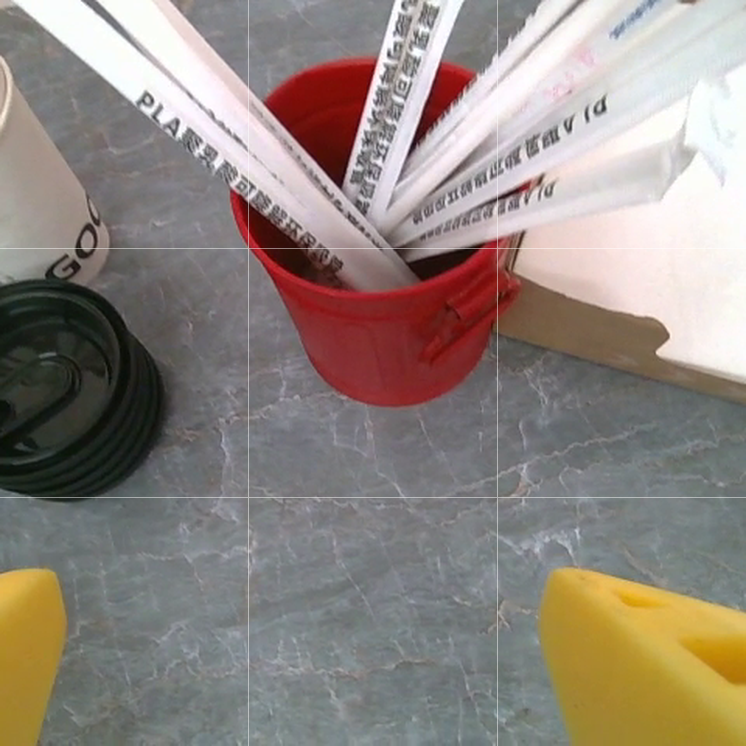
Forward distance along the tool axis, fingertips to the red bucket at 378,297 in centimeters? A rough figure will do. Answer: 10 centimeters
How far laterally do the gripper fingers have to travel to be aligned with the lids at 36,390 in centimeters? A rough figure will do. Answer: left: 12 centimeters
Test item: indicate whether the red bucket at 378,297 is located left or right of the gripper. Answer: right
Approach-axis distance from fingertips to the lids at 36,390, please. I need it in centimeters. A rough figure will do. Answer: 17 centimeters
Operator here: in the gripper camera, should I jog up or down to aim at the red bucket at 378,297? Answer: up
